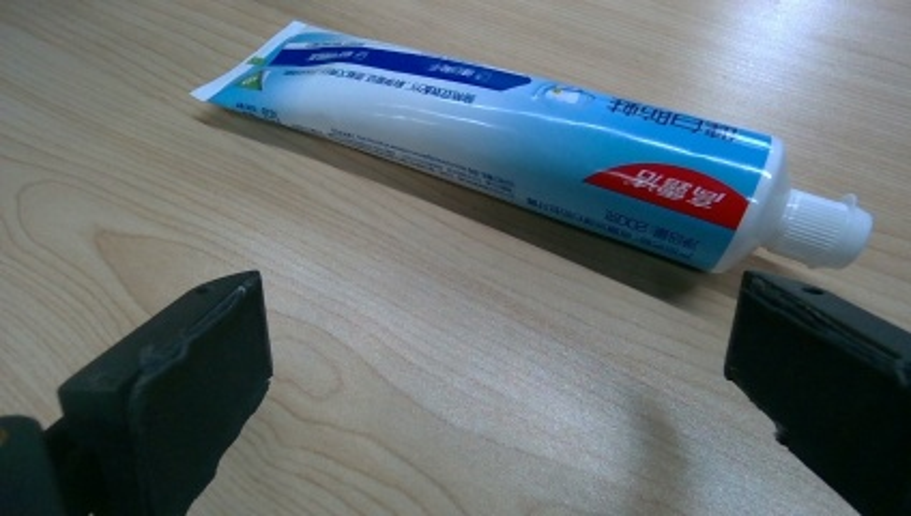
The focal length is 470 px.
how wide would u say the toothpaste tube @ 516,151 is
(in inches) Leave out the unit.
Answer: 1.4
